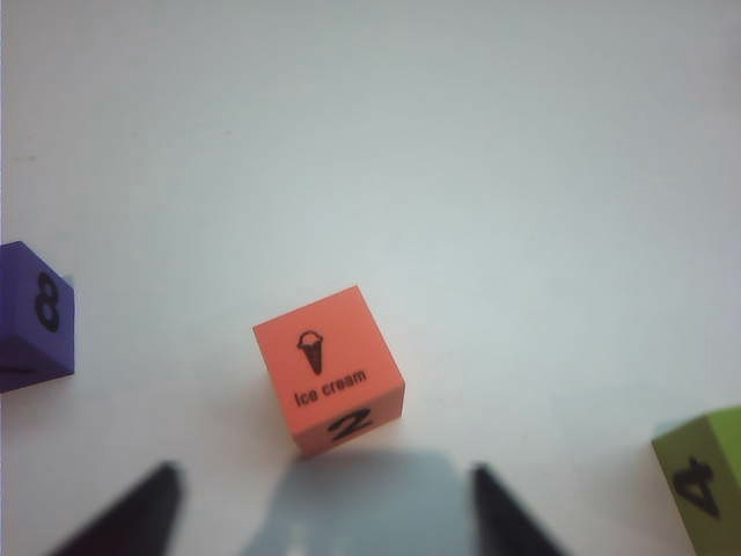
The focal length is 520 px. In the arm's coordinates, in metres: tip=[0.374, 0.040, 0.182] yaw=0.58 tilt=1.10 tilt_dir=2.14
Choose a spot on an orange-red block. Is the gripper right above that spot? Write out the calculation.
Orange-red block: at (338, 382)
Going straight down, the gripper lands at: (349, 552)
Offset right in the image ≈ -0.005 m
Offset up in the image ≈ 0.057 m
Image right, in the arm's axes = (cos(yaw), sin(yaw)) = (cos(0.58), sin(0.58)) = (0.836, 0.548)
Image up, in the arm's axes = (-sin(yaw), cos(yaw)) = (-0.548, 0.836)
Move = offset right · image right + offset up · image up = -0.005 · (0.836, 0.548) + 0.057 · (-0.548, 0.836) = (-0.035, 0.045) m
Target = tip + move = (0.374, 0.040) + (-0.035, 0.045) = (0.339, 0.085) m
Length of the move = √((-0.035)² + 0.045²) = 0.057 m
Lined up (within 0.02 m)? 0.057 ≥ 0.02, so no
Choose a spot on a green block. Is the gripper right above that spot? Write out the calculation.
Green block: at (698, 454)
Going straight down, the gripper lands at: (349, 552)
Offset right in the image ≈ 0.143 m
Offset up in the image ≈ 0.036 m
Image right, in the arm's axes = (cos(yaw), sin(yaw)) = (cos(0.58), sin(0.58)) = (0.836, 0.548)
Image up, in the arm's axes = (-sin(yaw), cos(yaw)) = (-0.548, 0.836)
Move = offset right · image right + offset up · image up = 0.143 · (0.836, 0.548) + 0.036 · (-0.548, 0.836) = (0.100, 0.108) m
Target = tip + move = (0.374, 0.040) + (0.100, 0.108) = (0.474, 0.148) m
Length of the move = √(0.100² + 0.108²) = 0.147 m
Lined up (within 0.02 m)? 0.147 ≥ 0.02, so no
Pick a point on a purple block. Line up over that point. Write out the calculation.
Purple block: at (37, 300)
Going straight down, the gripper lands at: (349, 552)
Offset right in the image ≈ -0.153 m
Offset up in the image ≈ 0.102 m
Image right, in the arm's axes = (cos(yaw), sin(yaw)) = (cos(0.58), sin(0.58)) = (0.836, 0.548)
Image up, in the arm's axes = (-sin(yaw), cos(yaw)) = (-0.548, 0.836)
Move = offset right · image right + offset up · image up = -0.153 · (0.836, 0.548) + 0.102 · (-0.548, 0.836) = (-0.184, 0.001) m
Target = tip + move = (0.374, 0.040) + (-0.184, 0.001) = (0.190, 0.041) m
Length of the move = √((-0.184)² + 0.001²) = 0.184 m
Already lined up (within 0.02 m)? 0.184 ≥ 0.02, so no
